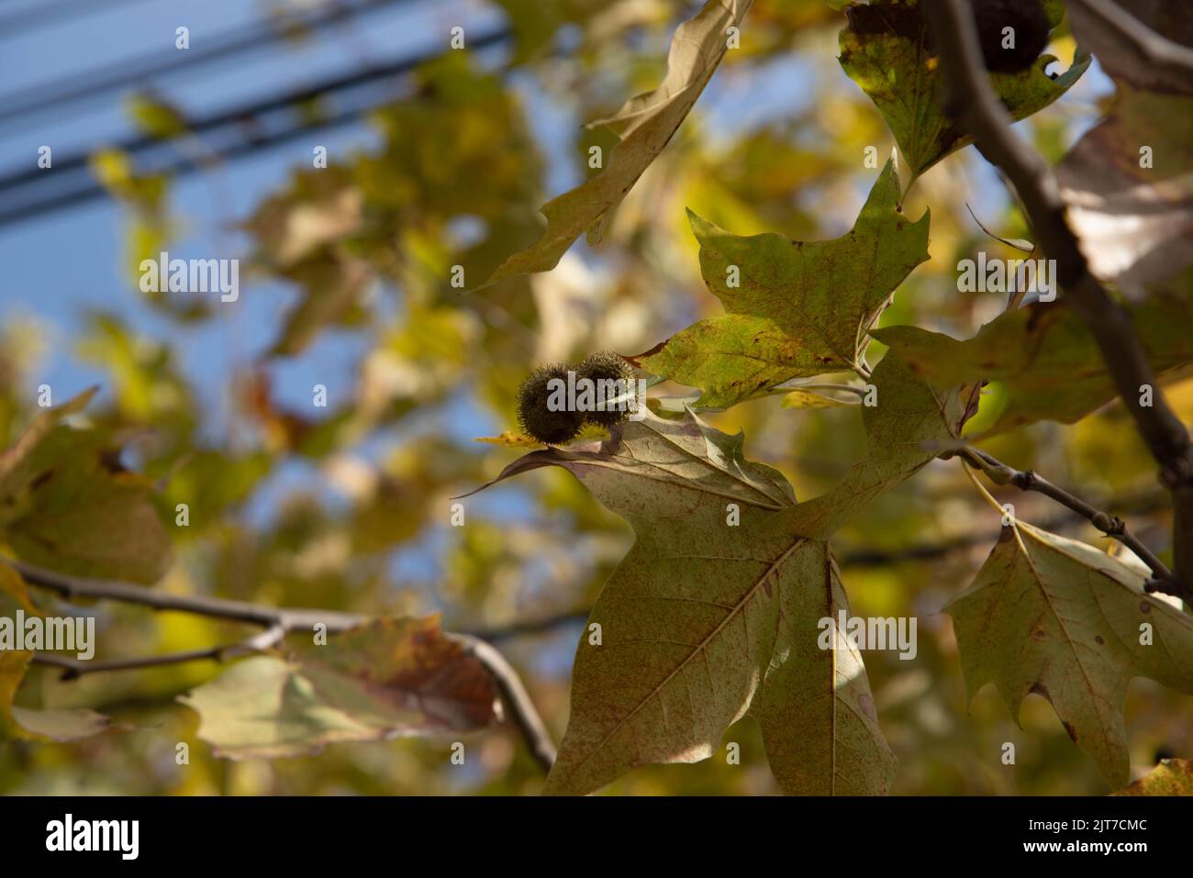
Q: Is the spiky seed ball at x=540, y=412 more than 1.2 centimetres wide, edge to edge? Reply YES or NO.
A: YES
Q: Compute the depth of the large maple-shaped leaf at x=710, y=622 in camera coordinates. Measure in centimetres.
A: 54.8
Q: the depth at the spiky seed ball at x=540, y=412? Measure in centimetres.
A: 52.4
